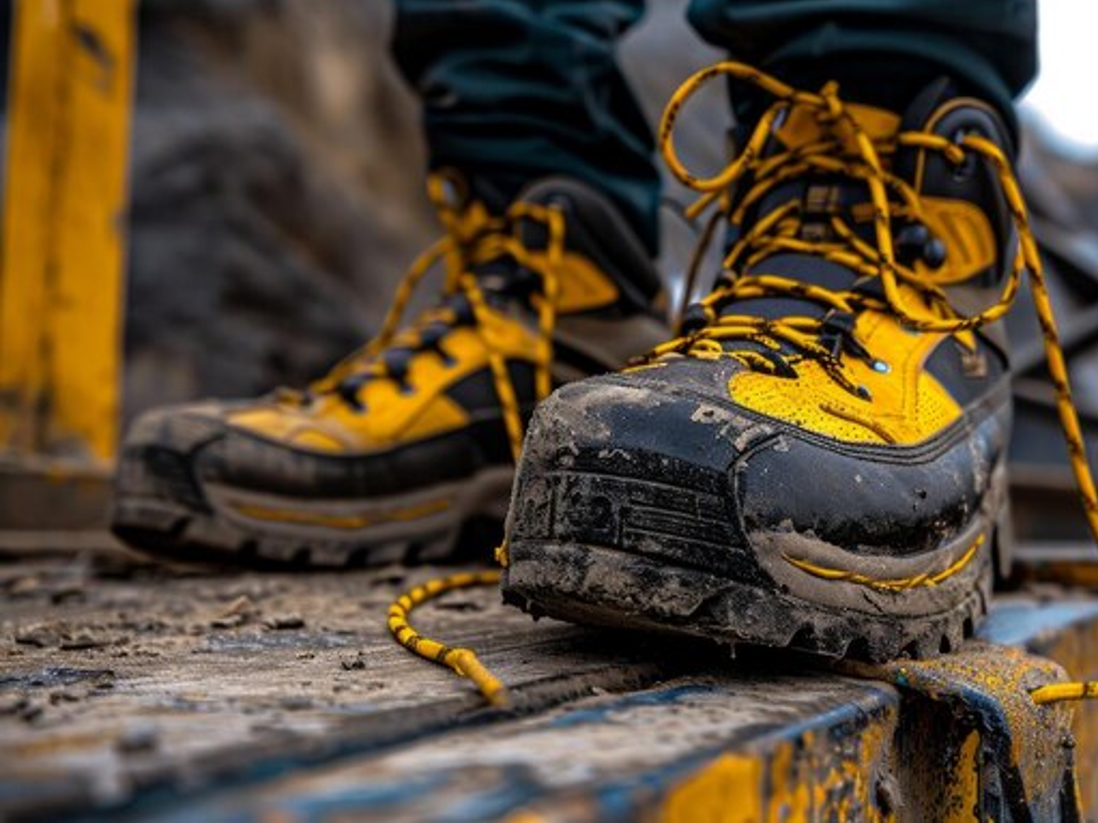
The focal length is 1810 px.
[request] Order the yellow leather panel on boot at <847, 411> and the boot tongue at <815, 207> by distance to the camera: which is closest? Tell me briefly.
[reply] The yellow leather panel on boot is the nearer one.
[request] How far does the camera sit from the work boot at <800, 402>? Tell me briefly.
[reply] 491 mm.
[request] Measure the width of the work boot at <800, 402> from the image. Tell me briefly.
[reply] Somewhere near 105 mm.
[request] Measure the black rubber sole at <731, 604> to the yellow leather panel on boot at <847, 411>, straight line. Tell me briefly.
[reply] Around 73 mm, point to point.
